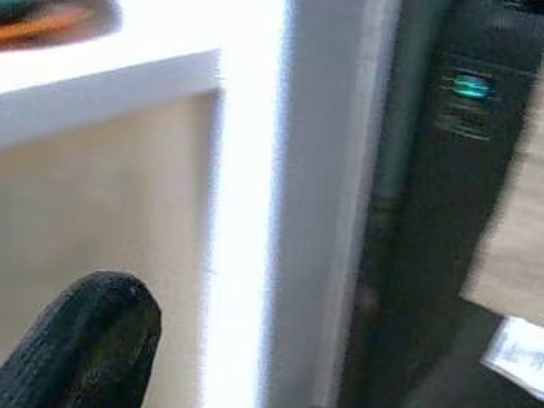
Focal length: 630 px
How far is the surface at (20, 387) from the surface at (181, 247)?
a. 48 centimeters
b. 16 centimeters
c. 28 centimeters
a
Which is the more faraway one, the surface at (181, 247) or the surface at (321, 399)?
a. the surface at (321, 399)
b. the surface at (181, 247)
a
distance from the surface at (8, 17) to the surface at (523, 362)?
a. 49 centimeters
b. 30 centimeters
a
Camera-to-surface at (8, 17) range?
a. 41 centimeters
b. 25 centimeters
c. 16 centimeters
a
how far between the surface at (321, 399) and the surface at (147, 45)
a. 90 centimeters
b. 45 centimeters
b
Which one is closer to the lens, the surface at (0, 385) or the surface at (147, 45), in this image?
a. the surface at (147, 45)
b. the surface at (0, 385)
b
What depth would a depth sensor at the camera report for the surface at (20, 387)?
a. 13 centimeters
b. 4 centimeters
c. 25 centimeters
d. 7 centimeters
d
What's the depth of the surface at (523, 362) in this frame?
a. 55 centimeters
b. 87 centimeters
a
